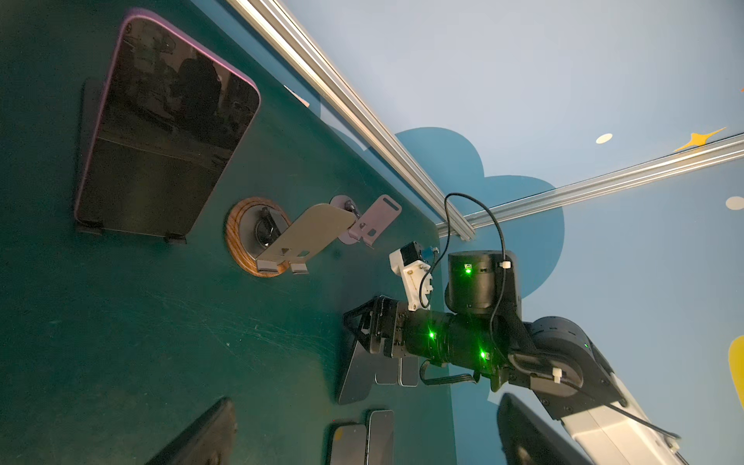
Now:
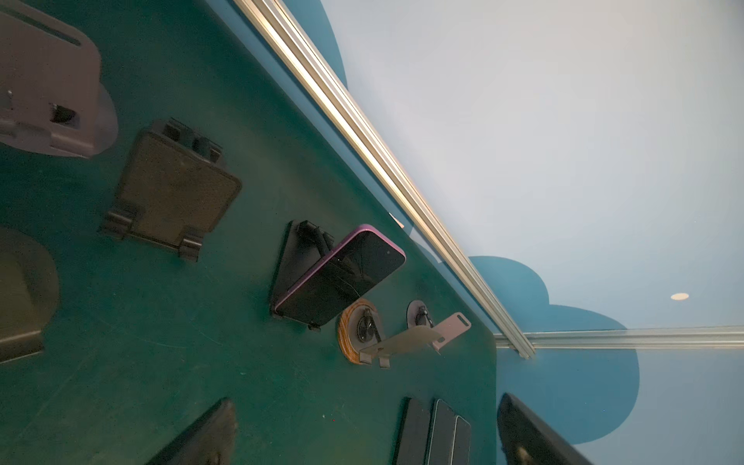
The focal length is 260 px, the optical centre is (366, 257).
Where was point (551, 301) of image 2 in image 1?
[486, 173]
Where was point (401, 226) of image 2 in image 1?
[306, 104]
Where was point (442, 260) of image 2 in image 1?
[367, 146]
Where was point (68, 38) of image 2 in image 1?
out of view
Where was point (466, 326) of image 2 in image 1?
[396, 210]
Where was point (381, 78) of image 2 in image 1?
out of view
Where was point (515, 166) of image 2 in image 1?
out of view
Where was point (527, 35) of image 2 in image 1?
out of view
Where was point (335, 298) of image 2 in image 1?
[178, 186]
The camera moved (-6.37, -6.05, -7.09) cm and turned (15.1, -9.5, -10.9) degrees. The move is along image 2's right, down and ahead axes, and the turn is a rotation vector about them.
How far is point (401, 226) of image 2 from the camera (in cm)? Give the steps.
In image 1: (306, 104)
Lens distortion: small, but non-square pixels can throw off triangulation
Estimated depth ≈ 55.1 cm
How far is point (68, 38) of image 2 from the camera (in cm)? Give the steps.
In image 1: out of view, so can't triangulate
Estimated depth ≈ 15.1 cm
